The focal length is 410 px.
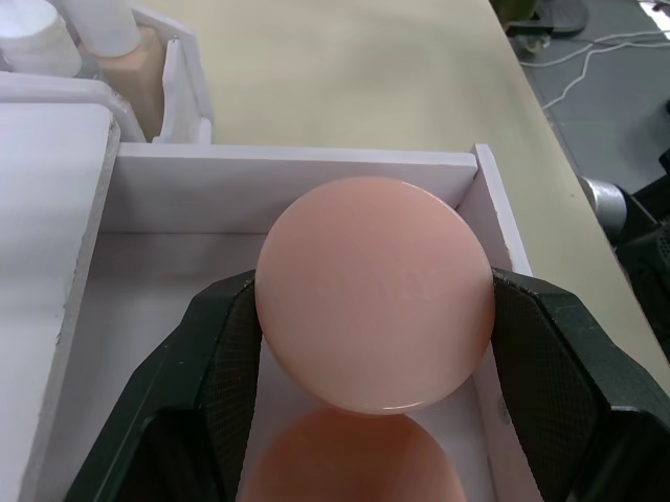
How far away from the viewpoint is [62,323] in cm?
8.3

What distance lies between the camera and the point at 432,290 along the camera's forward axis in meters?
0.090

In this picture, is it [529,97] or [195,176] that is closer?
[195,176]

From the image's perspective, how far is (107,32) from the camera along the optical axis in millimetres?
167

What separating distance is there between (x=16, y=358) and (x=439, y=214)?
0.309ft

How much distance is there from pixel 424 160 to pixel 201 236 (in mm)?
74

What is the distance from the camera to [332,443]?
0.094 metres

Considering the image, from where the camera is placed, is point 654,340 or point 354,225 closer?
point 354,225

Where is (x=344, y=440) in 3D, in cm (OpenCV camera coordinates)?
(0.2, 4.4, 9.4)

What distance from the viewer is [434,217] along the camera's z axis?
9.9cm

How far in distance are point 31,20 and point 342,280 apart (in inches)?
5.24

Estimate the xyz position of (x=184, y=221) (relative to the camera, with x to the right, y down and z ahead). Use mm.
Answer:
(-47, -9, 127)

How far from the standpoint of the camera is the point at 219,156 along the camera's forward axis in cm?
10.5

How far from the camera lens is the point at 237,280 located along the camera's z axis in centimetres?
9.3

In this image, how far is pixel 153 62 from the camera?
0.191 metres

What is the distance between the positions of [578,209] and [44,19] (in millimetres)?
286

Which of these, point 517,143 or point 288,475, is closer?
point 288,475
